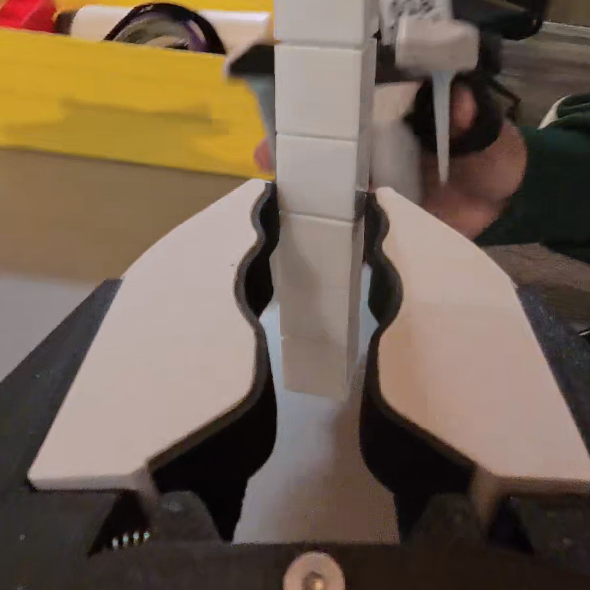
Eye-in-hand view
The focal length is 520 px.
Query: Point x=46, y=227 and point x=202, y=378: which is further from the camera? Format: JSON
Result: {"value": "point x=46, y=227"}
Query: What is the Euclidean distance between point x=8, y=438 and point x=46, y=227, in inches? Format: JSON
Result: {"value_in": 12.6}
Query: I need to know which is nearer the camera, point x=407, y=505 or point x=439, y=458. Format: JSON
Result: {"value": "point x=439, y=458"}
Query: Compute the depth of point x=8, y=438 in camera coordinates. I need it in inches. Format: JSON
Result: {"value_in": 2.9}
Query: How far does point x=439, y=458 sit from point x=510, y=430, in inches? Format: JSON
Result: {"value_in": 0.4}
Query: In this picture, how far from the camera is point x=454, y=172, in inches? Format: JSON
Result: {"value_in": 9.9}
Query: Point x=510, y=430 — depth, in inches? Format: JSON
Result: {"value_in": 2.7}
Query: How far are point x=454, y=172 and point x=407, y=505 from each other, in inches? Format: JSON
Result: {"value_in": 6.0}
